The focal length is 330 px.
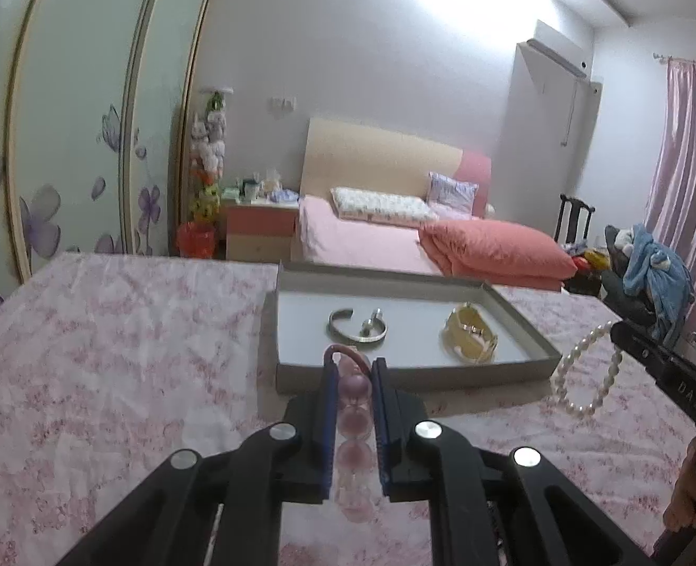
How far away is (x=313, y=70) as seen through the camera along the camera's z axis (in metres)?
1.895

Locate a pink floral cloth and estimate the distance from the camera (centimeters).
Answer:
(92, 368), 22.9 centimeters

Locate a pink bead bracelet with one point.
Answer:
(354,394)

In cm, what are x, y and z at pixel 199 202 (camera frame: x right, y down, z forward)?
(-97.8, -53.3, 193.8)

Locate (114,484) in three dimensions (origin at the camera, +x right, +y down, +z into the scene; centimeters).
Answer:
(-16.1, 13.5, 14.4)

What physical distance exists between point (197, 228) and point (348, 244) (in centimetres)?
103.4

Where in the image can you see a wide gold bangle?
[470, 339]

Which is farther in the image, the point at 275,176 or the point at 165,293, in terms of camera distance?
the point at 275,176

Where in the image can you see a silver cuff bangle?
(357, 326)

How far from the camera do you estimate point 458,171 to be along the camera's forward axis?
2.325 m

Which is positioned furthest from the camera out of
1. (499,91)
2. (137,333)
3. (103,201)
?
(499,91)

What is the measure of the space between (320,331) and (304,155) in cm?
198.3

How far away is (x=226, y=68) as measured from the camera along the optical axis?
5.777ft

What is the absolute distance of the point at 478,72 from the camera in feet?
6.781

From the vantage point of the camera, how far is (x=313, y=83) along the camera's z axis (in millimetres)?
1939

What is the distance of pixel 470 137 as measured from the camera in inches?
90.80

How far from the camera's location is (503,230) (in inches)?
55.81

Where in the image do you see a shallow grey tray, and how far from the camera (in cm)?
(409,373), 27.7 cm

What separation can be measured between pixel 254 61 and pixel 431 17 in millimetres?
1379

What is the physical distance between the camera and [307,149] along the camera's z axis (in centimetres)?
208.0

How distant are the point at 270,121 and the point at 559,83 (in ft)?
8.818

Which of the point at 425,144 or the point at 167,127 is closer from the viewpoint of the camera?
the point at 167,127
